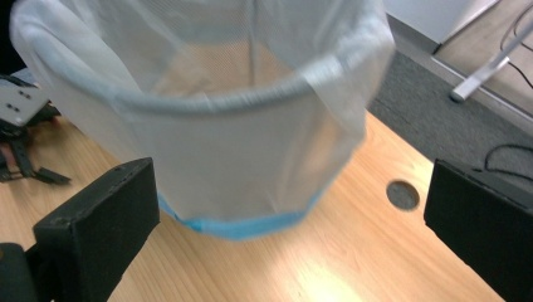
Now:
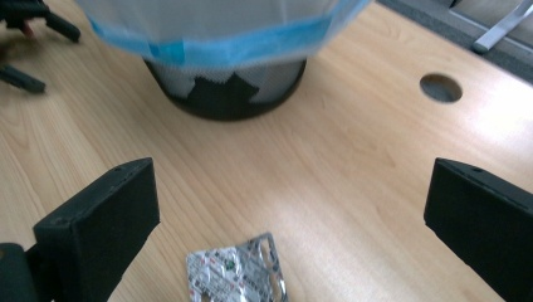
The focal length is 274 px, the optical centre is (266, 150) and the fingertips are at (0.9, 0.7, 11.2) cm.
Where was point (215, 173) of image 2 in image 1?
[215, 272]
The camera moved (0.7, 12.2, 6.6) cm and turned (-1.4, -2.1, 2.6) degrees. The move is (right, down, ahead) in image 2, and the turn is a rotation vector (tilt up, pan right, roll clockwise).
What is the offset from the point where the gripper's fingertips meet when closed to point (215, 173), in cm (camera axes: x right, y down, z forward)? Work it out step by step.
Match in image 1: (215, 272)
Lens distortion: small
With the camera's turn undone = (215, 272) rotated by (1.4, 2.1, -2.6) degrees = (231, 265)
Parallax in y = 265 - 173 = 92 px
Pixels from centre = 265 - 150 = 115 px
Depth = (focal length × move down - pixels from centre × move ahead) / parallax = (274 × 12.2 - 115 × 6.6) / 92 = (3342.8 - 759) / 92 = 2583.8 / 92 = 28.1 cm
Right of the camera = (x - centre x) × depth / focal length = (215 - 266) × 28.1 / 274 = -5.2 cm
Down from the camera = (y - centre y) × depth / focal length = (173 - 150) × 28.1 / 274 = 2.4 cm
From the fingertips = (right, down, depth) - fingertips = (-5.2, 2.4, 28.1) - (0.9, 0.7, 11.2) = (-6.1, 1.7, 16.9) cm
Would closing now pinch that exact spot? no
